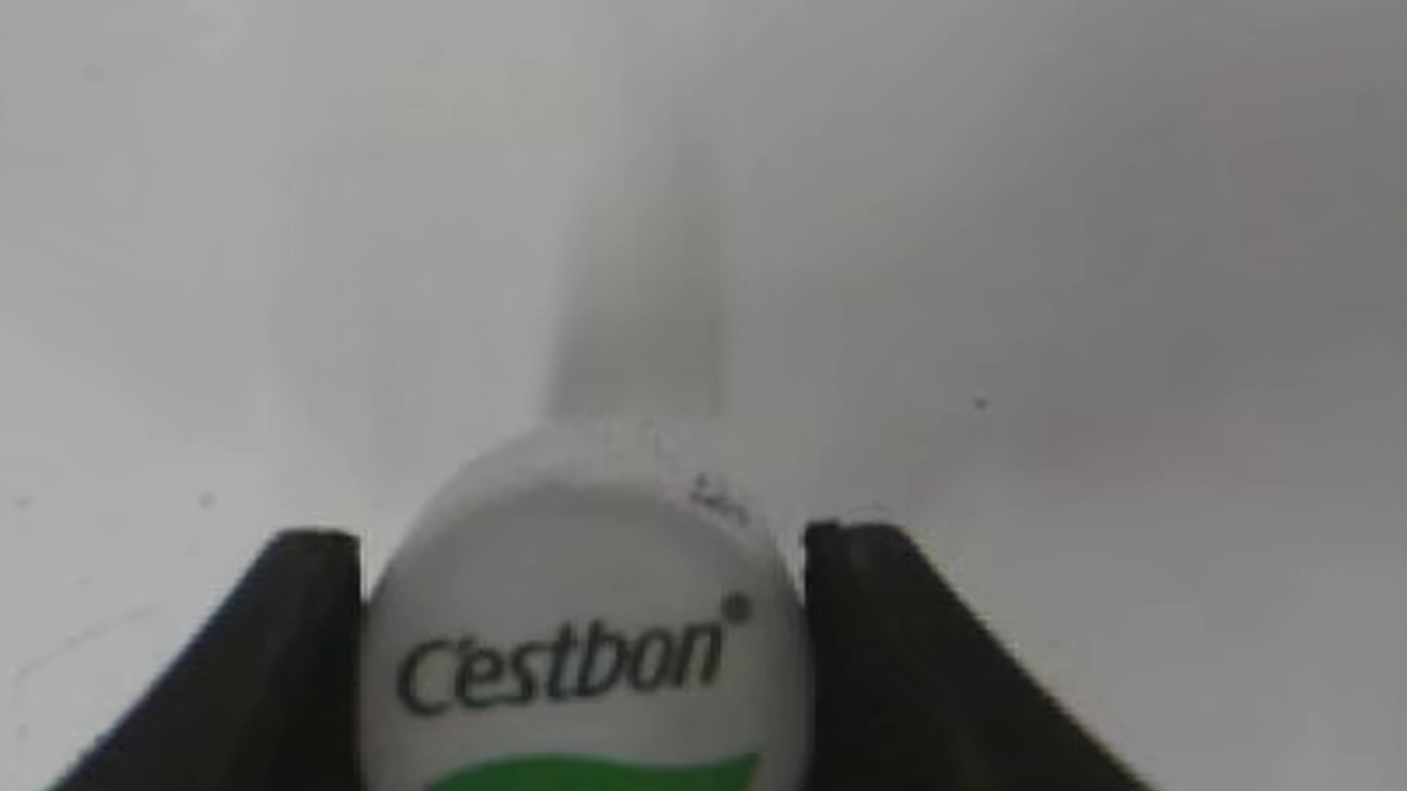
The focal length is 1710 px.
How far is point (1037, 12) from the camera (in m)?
0.13
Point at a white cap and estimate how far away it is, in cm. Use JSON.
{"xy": [589, 722], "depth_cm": 10.8}
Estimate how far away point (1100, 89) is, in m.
0.13
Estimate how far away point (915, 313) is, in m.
0.14
